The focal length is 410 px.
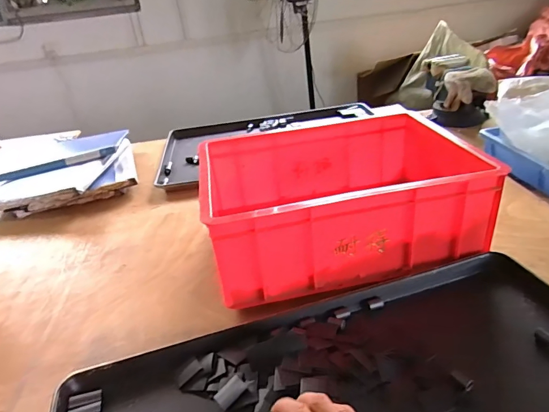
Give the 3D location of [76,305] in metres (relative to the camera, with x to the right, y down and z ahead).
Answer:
(-0.298, 0.150, 0.626)

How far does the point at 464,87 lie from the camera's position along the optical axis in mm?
1064

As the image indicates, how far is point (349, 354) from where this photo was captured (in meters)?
0.451

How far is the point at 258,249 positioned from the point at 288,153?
287mm

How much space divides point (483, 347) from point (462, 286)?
106 millimetres

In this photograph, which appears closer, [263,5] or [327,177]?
[327,177]

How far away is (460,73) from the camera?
3.550ft

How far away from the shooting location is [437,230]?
56.6 centimetres

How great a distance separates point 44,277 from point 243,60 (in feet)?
7.747

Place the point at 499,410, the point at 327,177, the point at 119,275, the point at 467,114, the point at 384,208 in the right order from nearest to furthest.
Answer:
the point at 499,410
the point at 384,208
the point at 119,275
the point at 327,177
the point at 467,114

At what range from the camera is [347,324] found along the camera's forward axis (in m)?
0.516

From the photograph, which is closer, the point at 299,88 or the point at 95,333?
the point at 95,333

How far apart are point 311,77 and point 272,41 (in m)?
0.340

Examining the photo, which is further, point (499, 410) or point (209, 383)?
point (209, 383)

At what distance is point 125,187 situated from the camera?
3.073 ft

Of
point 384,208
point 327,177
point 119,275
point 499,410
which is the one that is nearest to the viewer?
point 499,410

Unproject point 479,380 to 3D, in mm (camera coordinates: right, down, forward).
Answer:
(217, 185, 437)

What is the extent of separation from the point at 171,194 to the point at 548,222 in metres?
0.725

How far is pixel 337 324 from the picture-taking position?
1.684 ft

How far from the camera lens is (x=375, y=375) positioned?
16.80 inches

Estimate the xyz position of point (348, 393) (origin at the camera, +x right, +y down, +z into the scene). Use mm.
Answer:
(72, 181, 401)

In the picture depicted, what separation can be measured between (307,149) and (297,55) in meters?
1.928

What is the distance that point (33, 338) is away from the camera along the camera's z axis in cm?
57.1
